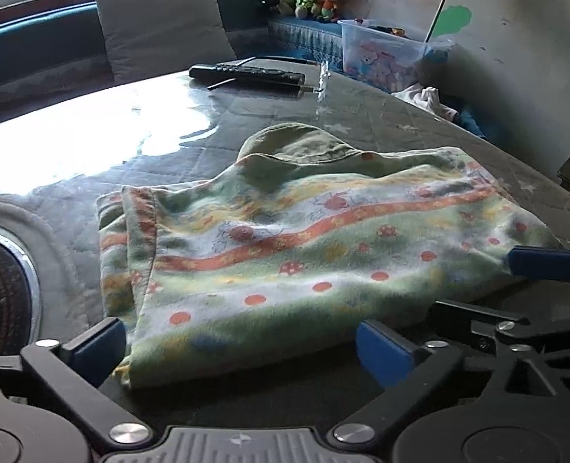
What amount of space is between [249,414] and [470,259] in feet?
0.512

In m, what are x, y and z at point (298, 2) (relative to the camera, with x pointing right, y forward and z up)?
(0.098, 1.779, 1.206)

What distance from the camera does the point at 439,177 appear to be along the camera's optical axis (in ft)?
0.990

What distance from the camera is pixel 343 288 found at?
0.621 feet

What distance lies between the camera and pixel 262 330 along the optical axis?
16.6 cm

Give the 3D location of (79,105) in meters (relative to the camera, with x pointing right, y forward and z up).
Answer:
(-0.269, 0.439, 0.170)

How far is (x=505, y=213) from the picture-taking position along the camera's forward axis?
26.3cm

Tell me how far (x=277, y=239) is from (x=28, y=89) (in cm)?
170.7

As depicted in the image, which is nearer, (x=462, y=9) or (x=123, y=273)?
(x=123, y=273)

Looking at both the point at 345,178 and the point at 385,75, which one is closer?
the point at 345,178

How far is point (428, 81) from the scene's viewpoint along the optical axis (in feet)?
4.496

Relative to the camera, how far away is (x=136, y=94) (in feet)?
1.527

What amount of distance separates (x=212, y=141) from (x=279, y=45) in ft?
5.939

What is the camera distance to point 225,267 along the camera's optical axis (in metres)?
0.211

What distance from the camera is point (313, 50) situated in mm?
1751

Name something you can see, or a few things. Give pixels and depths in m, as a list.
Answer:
- black remote (245, 72): 0.496 m
- table (58, 155): 0.330 m
- garment (292, 249): 0.221 m
- grey cushion (162, 26): 1.534 m

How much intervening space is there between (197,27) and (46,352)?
73.57 inches

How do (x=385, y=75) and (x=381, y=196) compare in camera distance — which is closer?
(x=381, y=196)
